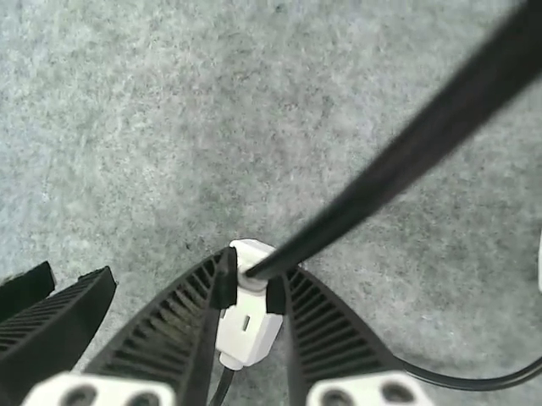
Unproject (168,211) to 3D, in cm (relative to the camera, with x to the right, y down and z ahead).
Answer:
(-5.8, 0.4, 19.8)

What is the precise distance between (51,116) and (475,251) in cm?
23.4

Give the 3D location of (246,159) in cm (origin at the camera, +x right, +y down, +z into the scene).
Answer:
(-1.6, -2.2, 18.6)

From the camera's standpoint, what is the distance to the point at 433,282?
15.9 cm

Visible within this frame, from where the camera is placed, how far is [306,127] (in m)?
0.178

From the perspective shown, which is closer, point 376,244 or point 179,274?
point 376,244

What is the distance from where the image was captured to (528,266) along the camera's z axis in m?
0.150

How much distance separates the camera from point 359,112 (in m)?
0.171

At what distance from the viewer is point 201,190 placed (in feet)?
0.632

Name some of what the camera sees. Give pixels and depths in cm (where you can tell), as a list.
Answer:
- black cord [398, 160]
- white plug [246, 325]: 16.0 cm

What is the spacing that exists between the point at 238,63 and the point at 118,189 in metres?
0.093

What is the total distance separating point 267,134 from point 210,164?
1.29 inches

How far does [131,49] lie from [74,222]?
0.101 meters

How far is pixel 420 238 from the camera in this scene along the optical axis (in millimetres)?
162

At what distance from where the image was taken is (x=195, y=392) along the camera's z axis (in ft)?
0.270

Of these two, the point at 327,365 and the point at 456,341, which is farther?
the point at 456,341

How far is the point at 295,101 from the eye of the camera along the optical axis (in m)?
0.181

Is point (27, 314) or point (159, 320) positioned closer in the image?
point (159, 320)
